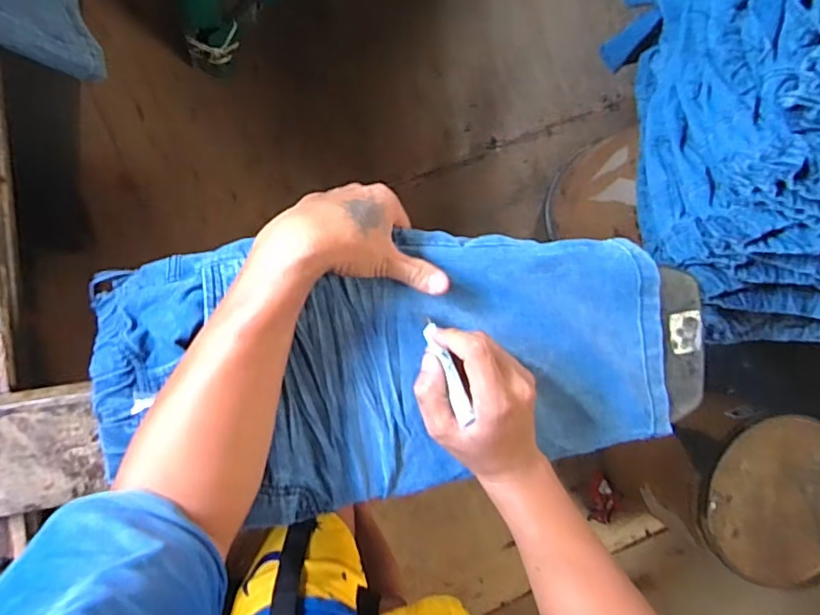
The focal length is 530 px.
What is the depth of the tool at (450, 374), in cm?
42.3
